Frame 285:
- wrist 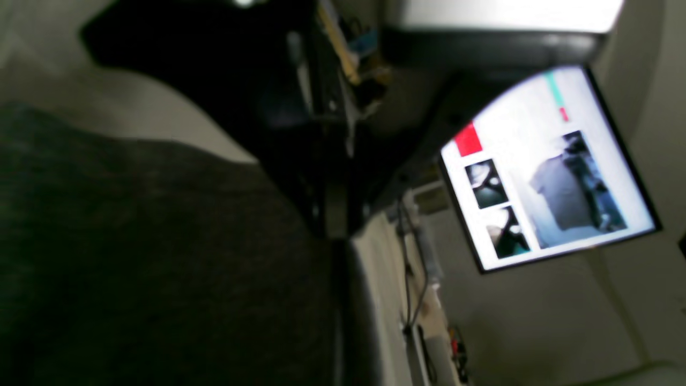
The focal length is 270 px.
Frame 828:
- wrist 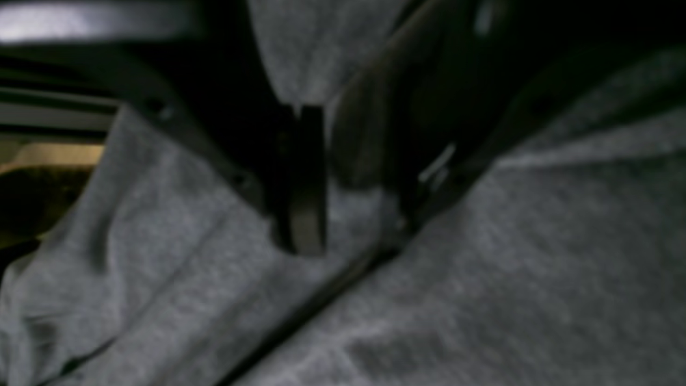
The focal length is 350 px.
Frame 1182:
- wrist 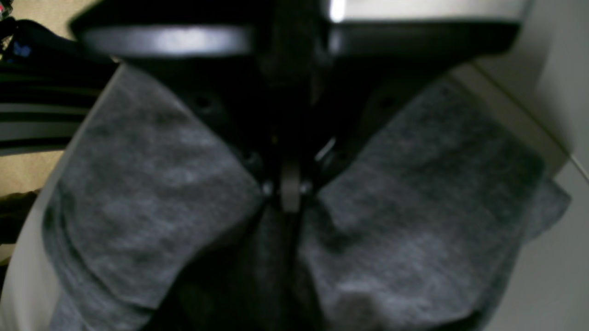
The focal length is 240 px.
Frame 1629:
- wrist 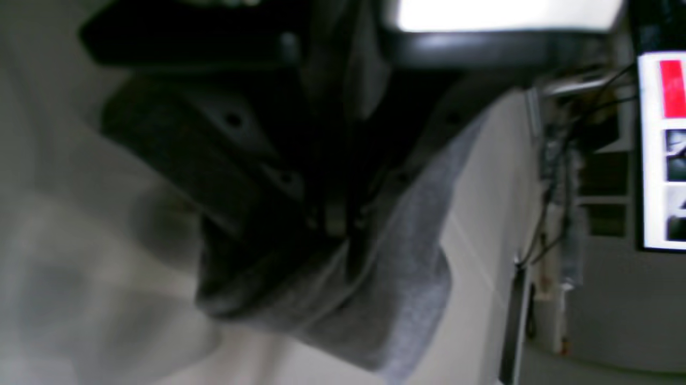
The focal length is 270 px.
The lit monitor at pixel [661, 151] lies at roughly 0.520m from the camera.
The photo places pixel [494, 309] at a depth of 0.431m.
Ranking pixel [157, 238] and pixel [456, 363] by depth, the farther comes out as pixel [456, 363].
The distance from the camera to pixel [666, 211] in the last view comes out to 0.505m.
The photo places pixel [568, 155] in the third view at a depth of 0.102m.
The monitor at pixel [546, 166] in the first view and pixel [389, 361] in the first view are 0.536m apart.
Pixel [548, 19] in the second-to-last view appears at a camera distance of 0.098m.
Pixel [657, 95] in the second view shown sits 0.095m from the camera.
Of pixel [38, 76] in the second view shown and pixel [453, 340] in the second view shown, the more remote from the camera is pixel [38, 76] in the second view shown.
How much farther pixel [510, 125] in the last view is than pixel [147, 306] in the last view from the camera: 0.426m.
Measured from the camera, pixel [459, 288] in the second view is 0.118m away.
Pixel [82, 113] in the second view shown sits 0.266m from the camera.
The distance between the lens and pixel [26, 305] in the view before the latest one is 0.148m.
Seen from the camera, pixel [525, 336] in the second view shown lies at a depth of 0.113m.
